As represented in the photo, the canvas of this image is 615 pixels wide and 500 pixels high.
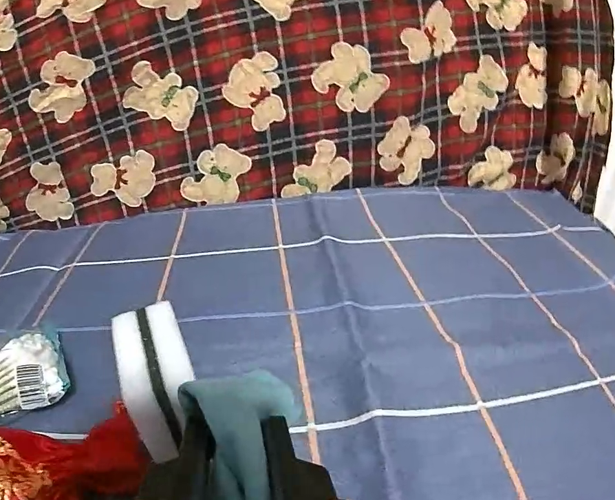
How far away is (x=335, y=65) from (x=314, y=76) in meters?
0.024

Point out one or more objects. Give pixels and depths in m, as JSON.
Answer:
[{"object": "cloth", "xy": [237, 418], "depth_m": 0.099}, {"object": "blue bench", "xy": [468, 328], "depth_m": 0.246}]

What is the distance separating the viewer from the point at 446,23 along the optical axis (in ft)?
1.235

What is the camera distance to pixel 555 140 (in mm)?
441

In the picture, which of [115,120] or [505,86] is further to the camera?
[505,86]

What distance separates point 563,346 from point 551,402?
0.179 ft

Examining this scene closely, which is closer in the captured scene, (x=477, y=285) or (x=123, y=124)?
(x=477, y=285)

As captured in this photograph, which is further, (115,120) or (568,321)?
(115,120)

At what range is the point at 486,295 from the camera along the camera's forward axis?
278 mm

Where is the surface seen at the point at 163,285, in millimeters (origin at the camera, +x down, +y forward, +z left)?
(25, 296, 105)

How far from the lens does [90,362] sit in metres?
0.219

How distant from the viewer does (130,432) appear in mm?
152

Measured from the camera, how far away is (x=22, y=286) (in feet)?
0.990

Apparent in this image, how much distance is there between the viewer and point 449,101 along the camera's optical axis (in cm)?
41.8

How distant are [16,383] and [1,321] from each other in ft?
0.408

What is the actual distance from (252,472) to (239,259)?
245mm

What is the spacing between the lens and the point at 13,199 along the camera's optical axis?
38.5cm

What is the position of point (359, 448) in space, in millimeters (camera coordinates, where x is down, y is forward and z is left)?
(85, 171, -25)
